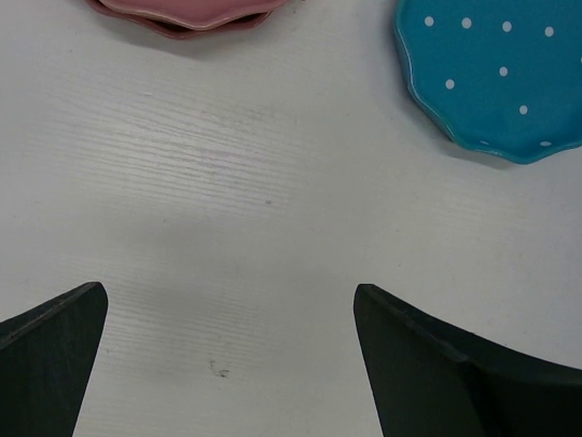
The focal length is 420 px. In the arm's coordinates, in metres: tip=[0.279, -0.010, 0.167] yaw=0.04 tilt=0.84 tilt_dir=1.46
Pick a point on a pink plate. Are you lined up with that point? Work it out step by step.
Pink plate: at (196, 3)
Going straight down, the gripper lands at: (202, 254)
Offset right in the image: about -0.007 m
Offset up in the image: about 0.154 m
Image right, in the arm's axes = (cos(yaw), sin(yaw)) = (cos(0.04), sin(0.04)) = (0.999, 0.040)
Image up, in the arm's axes = (-sin(yaw), cos(yaw)) = (-0.040, 0.999)
Move = offset right * image right + offset up * image up = -0.007 * (0.999, 0.040) + 0.154 * (-0.040, 0.999) = (-0.013, 0.154) m
Target = tip + move = (0.279, -0.010) + (-0.013, 0.154) = (0.266, 0.144) m
Length of the move = sqrt((-0.013)^2 + 0.154^2) = 0.155 m
Lined up (within 0.02 m)? 0.155 >= 0.02, so no
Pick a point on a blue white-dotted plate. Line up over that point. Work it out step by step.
Blue white-dotted plate: at (498, 50)
Going straight down, the gripper lands at: (202, 254)
Offset right in the image: about 0.214 m
Offset up in the image: about 0.151 m
Image right, in the arm's axes = (cos(yaw), sin(yaw)) = (cos(0.04), sin(0.04)) = (0.999, 0.040)
Image up, in the arm's axes = (-sin(yaw), cos(yaw)) = (-0.040, 0.999)
Move = offset right * image right + offset up * image up = 0.214 * (0.999, 0.040) + 0.151 * (-0.040, 0.999) = (0.208, 0.159) m
Target = tip + move = (0.279, -0.010) + (0.208, 0.159) = (0.487, 0.149) m
Length of the move = sqrt(0.208^2 + 0.159^2) = 0.262 m
Already lined up (within 0.02 m)? 0.262 >= 0.02, so no
